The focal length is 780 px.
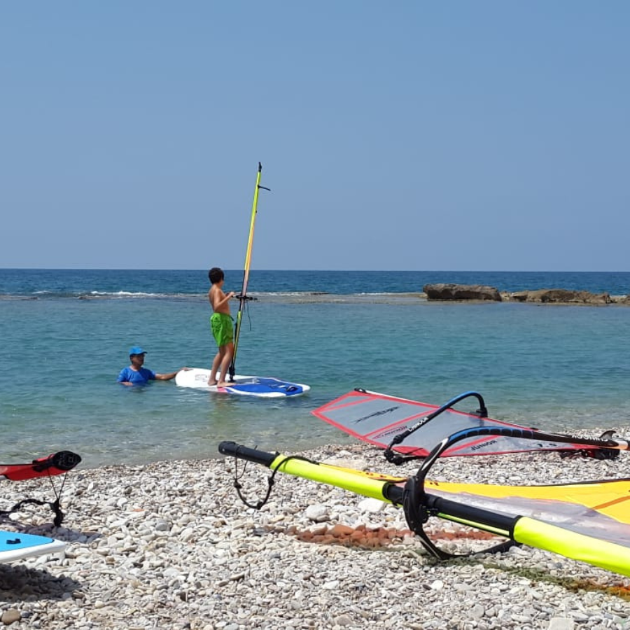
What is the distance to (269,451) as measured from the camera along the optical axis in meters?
8.88

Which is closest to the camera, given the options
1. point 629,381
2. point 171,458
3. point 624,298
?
point 171,458

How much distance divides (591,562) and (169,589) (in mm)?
2321

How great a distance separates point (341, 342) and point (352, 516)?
50.5 feet

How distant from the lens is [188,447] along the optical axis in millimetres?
9047

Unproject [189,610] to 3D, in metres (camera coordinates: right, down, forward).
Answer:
(-0.68, 1.59, 4.21)

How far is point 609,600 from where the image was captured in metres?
4.22

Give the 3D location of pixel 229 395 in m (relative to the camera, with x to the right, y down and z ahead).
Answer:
(-1.35, 1.26, 12.30)

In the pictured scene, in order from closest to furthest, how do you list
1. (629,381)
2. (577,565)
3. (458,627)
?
(458,627) < (577,565) < (629,381)

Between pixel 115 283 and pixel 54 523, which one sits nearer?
pixel 54 523

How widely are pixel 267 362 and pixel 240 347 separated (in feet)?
10.1

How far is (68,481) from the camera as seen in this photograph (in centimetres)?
718

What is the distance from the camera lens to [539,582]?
4488mm

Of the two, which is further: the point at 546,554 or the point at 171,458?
the point at 171,458

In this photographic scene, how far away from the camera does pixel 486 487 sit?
5.96m

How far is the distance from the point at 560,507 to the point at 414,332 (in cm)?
2002

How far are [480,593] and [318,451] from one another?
4.49m

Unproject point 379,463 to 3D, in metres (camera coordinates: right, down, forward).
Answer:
(0.67, 1.56, 8.23)

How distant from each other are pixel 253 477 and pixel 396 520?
1.86m

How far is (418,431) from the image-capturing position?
8.49m

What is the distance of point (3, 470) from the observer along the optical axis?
5477mm

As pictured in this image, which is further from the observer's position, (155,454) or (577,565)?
(155,454)

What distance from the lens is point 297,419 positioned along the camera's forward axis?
10570 mm
